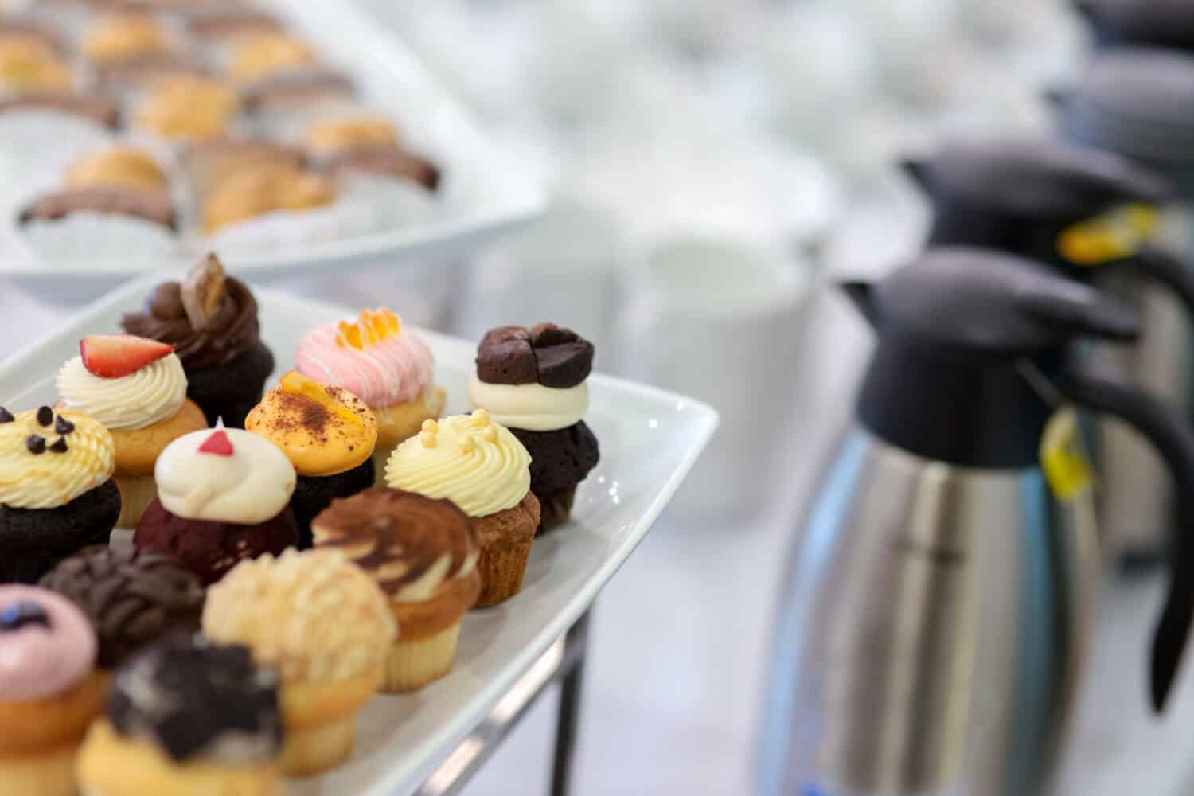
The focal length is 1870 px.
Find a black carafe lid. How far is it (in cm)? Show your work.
Position in the image: (973, 353)
Edges: (861, 419), (1090, 288)
Size in pixels = √((1090 - 861)² + (419 - 288)²) = 264 px
Physical size ≈ 9.6 cm
Distance = focal length · physical size / size in pixels = 1870 · 9.6 / 264 = 68.0 cm
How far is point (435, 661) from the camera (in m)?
0.509
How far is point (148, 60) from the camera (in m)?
0.957
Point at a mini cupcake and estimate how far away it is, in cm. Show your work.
Position in the image: (308, 643)
Edges: (279, 557), (346, 758)
Size in pixels = √((346 - 279)² + (758 - 557)²) = 212 px
Physical size ≈ 5.4 cm
Distance = focal length · physical size / size in pixels = 1870 · 5.4 / 212 = 47.6 cm
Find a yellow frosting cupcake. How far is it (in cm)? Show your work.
Position in the image: (477, 490)
Edges: (436, 421), (524, 571)
Size in pixels = √((524 - 436)² + (571 - 421)²) = 174 px
Physical size ≈ 5.2 cm
Distance = focal length · physical size / size in pixels = 1870 · 5.2 / 174 = 55.9 cm
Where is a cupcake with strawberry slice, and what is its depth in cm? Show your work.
Position in the image: (131, 406)
Edges: (112, 334), (150, 501)
Size in pixels = √((150 - 112)² + (501 - 334)²) = 171 px
Physical size ≈ 5.2 cm
Distance = focal length · physical size / size in pixels = 1870 · 5.2 / 171 = 56.9 cm
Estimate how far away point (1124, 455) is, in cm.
97.8
